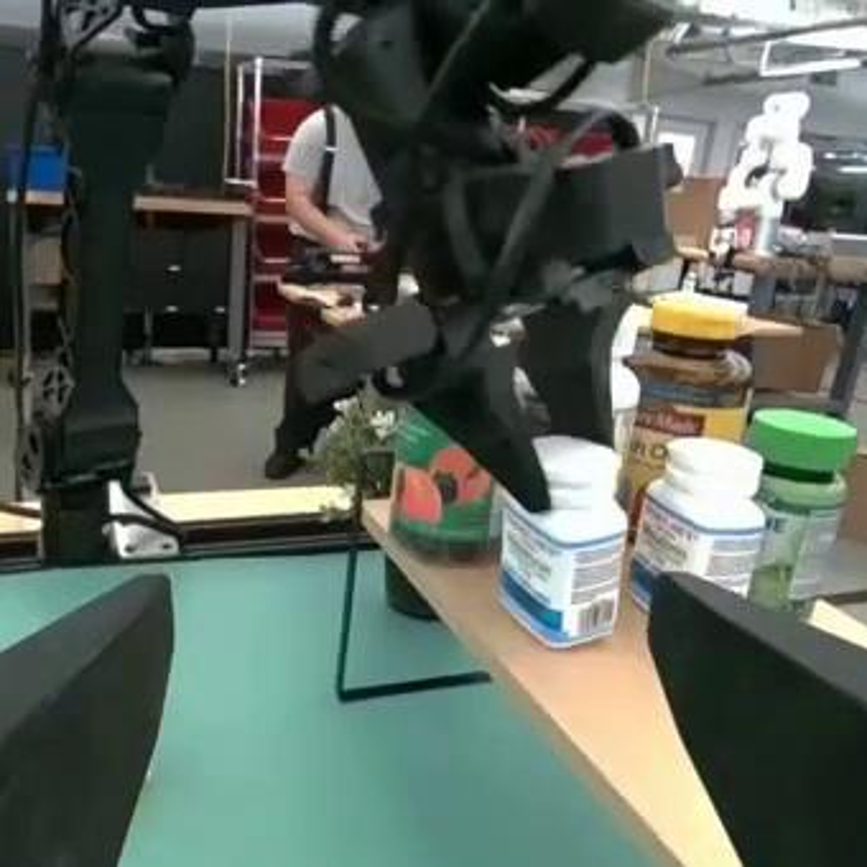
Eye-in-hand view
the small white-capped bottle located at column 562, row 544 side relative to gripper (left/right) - Right.
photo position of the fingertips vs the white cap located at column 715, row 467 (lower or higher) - Lower.
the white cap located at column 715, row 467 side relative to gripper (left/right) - Right.
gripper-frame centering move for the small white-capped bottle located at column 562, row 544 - Right: 3.4 inches; down: 3.8 inches.
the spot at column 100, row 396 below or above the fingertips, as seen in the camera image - Above.
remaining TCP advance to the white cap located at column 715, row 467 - 9.5 inches.
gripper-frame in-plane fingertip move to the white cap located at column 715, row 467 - Right: 6.2 inches; down: 2.9 inches.
